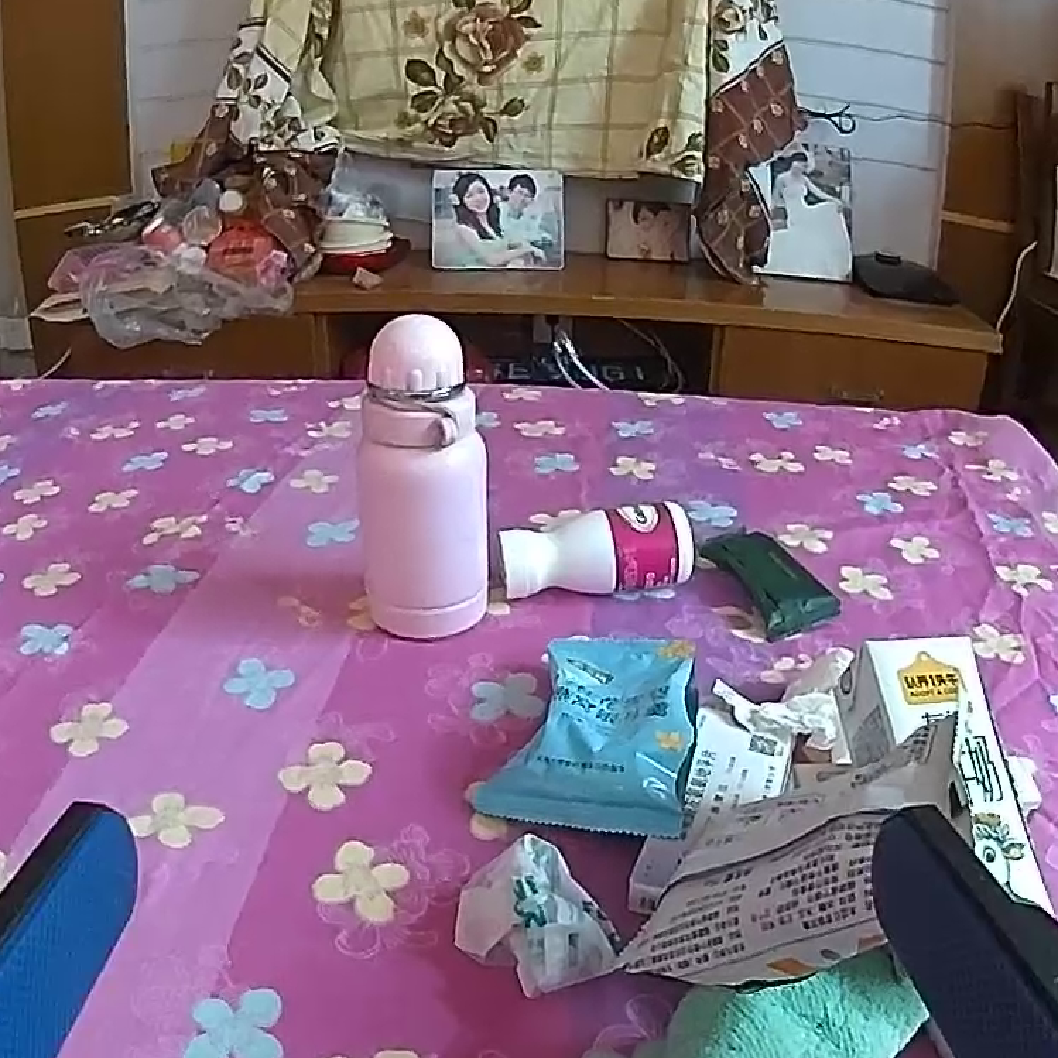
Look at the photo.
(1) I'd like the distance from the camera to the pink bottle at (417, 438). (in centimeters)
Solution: That's 41.8 centimeters.
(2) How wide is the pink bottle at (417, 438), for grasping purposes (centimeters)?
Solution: Maybe 6.5 centimeters.
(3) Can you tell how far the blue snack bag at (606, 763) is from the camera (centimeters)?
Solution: The camera is 33.6 centimeters from the blue snack bag at (606, 763).
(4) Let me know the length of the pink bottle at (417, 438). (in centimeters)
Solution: Roughly 17.0 centimeters.
